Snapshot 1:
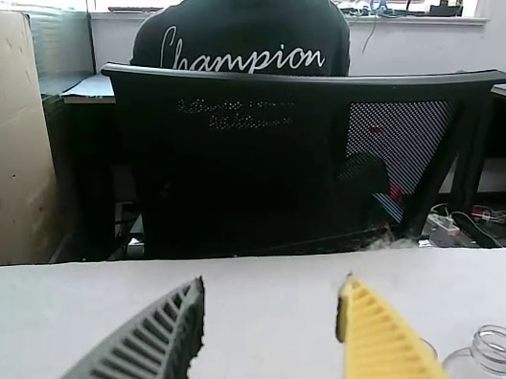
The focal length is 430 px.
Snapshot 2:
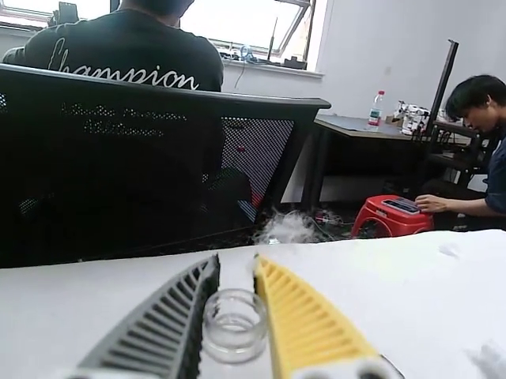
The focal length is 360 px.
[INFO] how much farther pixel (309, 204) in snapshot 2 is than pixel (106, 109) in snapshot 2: 184 cm.
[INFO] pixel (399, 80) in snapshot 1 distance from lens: 47 cm.
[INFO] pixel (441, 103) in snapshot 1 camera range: 53 cm.
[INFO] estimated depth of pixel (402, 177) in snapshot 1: 63 cm.
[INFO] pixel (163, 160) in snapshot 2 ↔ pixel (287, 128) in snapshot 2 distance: 18 cm.
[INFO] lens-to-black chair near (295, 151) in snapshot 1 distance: 55 cm.
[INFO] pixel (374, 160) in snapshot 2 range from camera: 242 cm.
